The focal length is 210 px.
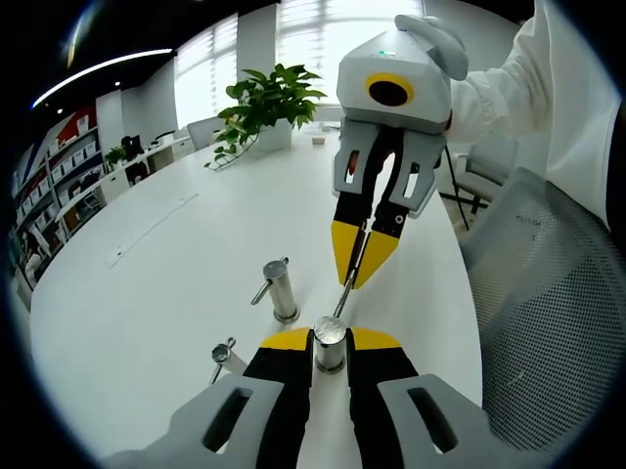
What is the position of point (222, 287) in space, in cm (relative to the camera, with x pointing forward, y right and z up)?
(22.0, -12.4, -5.8)

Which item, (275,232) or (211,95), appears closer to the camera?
(275,232)

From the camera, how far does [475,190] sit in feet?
4.398

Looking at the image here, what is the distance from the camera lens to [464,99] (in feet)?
0.440

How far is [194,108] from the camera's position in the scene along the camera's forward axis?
2535mm

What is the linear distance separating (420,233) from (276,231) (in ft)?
0.736

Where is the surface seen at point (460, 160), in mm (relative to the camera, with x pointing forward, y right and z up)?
(1588, 1271, 745)

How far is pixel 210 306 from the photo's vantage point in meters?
0.197

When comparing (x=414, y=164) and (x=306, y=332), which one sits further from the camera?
(x=414, y=164)

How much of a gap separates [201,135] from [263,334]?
1.635m

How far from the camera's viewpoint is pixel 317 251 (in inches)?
10.75

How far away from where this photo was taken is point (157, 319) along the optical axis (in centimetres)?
17.1

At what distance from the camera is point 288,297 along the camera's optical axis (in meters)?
0.171

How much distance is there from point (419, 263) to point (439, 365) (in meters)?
0.139

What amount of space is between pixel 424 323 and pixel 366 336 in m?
0.123

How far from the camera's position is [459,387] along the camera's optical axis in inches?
4.75

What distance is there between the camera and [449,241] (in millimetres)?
287

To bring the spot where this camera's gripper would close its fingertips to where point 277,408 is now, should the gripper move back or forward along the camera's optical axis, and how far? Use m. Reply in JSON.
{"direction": "back", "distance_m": 0.071}

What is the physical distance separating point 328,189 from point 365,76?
348 millimetres

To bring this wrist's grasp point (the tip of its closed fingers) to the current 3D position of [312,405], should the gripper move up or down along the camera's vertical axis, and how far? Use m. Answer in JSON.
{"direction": "down", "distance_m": 0.073}

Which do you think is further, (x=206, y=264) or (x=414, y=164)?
(x=206, y=264)

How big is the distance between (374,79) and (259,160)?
2.089 ft

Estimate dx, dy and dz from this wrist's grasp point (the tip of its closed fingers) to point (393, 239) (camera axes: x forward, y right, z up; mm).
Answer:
(21, 42, 58)

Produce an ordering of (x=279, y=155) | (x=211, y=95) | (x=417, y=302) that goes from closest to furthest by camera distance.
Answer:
1. (x=417, y=302)
2. (x=279, y=155)
3. (x=211, y=95)

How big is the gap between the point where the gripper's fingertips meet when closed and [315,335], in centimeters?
1.1

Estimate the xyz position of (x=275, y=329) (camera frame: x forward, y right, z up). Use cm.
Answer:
(18.1, -5.0, -8.7)

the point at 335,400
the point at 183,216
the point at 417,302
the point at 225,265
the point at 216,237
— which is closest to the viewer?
the point at 335,400
